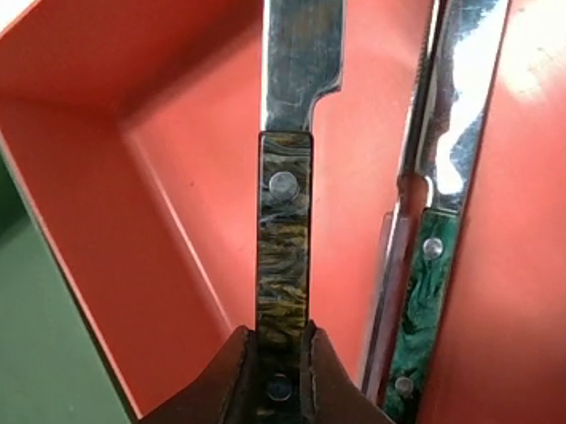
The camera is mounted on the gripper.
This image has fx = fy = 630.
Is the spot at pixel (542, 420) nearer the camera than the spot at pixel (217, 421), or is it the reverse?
spot at pixel (217, 421)
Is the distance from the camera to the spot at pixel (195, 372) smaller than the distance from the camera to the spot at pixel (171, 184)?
yes
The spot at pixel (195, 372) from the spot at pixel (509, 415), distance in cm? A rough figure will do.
10
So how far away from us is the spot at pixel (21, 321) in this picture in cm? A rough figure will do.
29
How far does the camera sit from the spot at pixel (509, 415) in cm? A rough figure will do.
19
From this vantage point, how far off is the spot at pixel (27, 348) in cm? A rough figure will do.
28
